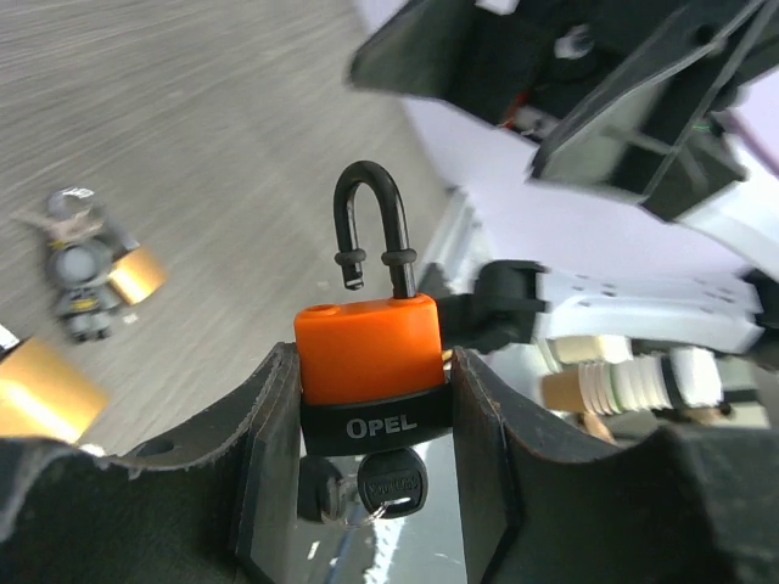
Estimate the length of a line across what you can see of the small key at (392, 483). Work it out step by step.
Actual size ~ 2.1 cm
Edge pixels: (358, 490), (426, 478)
Size in the image = sqrt((426 - 358)**2 + (490 - 478)**2) = 69 px
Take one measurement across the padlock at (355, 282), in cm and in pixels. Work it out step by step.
Actual size ~ 8.1 cm
Edge pixels: (339, 179), (383, 451)
Size in the image = sqrt((383 - 339)**2 + (451 - 179)**2) = 276 px
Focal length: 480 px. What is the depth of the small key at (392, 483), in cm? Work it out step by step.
Depth = focal length * actual size / size in the image = 480 * 2.1 / 69 = 14.6 cm
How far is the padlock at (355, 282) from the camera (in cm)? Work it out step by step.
Depth = focal length * actual size / size in the image = 480 * 8.1 / 276 = 14.1 cm
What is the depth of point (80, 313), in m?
0.250
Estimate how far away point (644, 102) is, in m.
0.185
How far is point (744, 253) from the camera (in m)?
0.364
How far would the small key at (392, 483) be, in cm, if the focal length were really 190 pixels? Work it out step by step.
Depth = focal length * actual size / size in the image = 190 * 2.1 / 69 = 5.8 cm
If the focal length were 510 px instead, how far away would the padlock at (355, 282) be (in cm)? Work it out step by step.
Depth = focal length * actual size / size in the image = 510 * 8.1 / 276 = 15.0 cm
